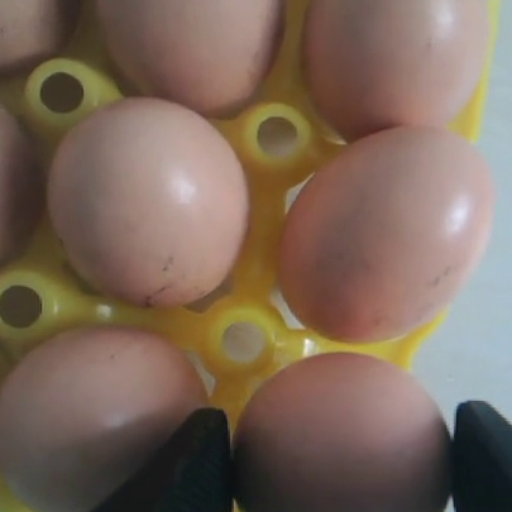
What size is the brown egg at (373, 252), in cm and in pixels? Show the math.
True size: about 5.0 cm
Endpoints: (324, 334), (446, 132)
Apparent size = sqrt((446 - 324)^2 + (334 - 132)^2) = 236 px
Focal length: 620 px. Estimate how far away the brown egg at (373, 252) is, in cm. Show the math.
Depth = focal length * true size / apparent size = 620 * 5.0 / 236 = 13.1 cm
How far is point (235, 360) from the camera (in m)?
0.140
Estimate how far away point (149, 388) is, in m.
0.122
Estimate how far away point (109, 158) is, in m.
0.116
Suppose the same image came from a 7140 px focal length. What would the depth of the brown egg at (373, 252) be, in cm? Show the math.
Depth = focal length * true size / apparent size = 7140 * 5.0 / 236 = 151.3 cm
